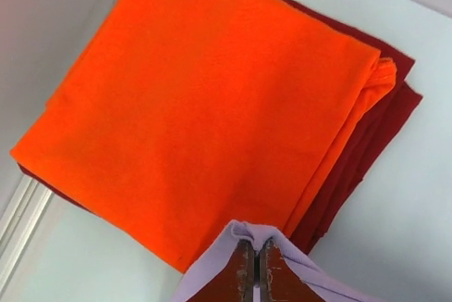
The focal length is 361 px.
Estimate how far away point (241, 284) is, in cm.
9.4
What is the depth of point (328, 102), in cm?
25.1
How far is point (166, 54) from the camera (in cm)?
26.5
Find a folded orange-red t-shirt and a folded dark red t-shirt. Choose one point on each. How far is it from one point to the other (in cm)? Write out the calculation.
Folded orange-red t-shirt: at (204, 108), depth ≈ 26.0 cm
Folded dark red t-shirt: at (370, 128), depth ≈ 26.9 cm
Difference across the image ≈ 12.3 cm
Depth difference = 26.9 - 26.0 = 0.9 cm
Distance = sqrt(difference across the image^2 + depth difference^2) = sqrt(12.3^2 + 0.9^2) = 12.3 cm
